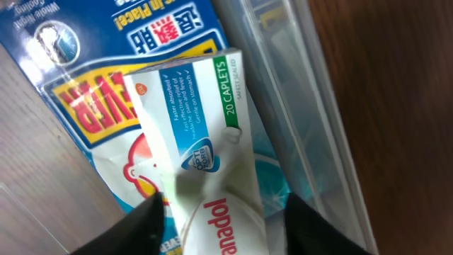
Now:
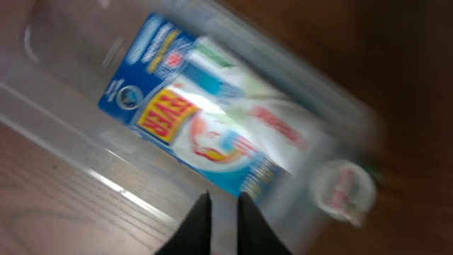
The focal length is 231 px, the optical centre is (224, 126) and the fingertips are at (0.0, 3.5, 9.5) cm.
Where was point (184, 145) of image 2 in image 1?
[113, 155]
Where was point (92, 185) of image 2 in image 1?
out of view
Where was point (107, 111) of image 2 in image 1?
[3, 33]
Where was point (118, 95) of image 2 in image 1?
[37, 27]
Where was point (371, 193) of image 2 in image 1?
out of view
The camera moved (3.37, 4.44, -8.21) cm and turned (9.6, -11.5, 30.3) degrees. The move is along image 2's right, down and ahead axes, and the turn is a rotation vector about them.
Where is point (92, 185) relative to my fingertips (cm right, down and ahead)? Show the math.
In image 1: out of view, so can't triangulate
Depth by eye: about 25.4 cm
Right of the camera: about -14.7 cm
Down from the camera: about 6.5 cm
From the fingertips = (right, down, depth) - fingertips = (-14.7, 6.5, 25.4) - (0.0, 3.5, 9.5) = (-14.7, 3.0, 15.9) cm
Would closing now pinch that exact spot? no
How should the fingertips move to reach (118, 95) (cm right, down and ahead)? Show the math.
In image 1: (37, 27)
Lens distortion: small
With the camera's turn undone = (37, 27) rotated by (-9.6, 11.5, -30.3) degrees = (95, 157)
Parallax in y = 157 - 95 = 62 px
Pixels from centre = 157 - 126 = 31 px
Depth = (focal length * move down - pixels from centre * move ahead) / parallax = (231 * 4.44 - 31 * (-8.21)) / 62 = (1025.64 - (-254.51)) / 62 = 1280.15 / 62 = 20.6 cm
Right of the camera = (x - centre x) * depth / focal length = (118 - 224) * 20.6 / 231 = -9.5 cm
Down from the camera = (y - centre y) * depth / focal length = (95 - 126) * 20.6 / 231 = -2.8 cm
From the fingertips = (right, down, depth) - fingertips = (-9.5, -2.8, 20.6) - (0.0, 3.5, 9.5) = (-9.5, -6.3, 11.1) cm
Would closing now pinch that exact spot? no
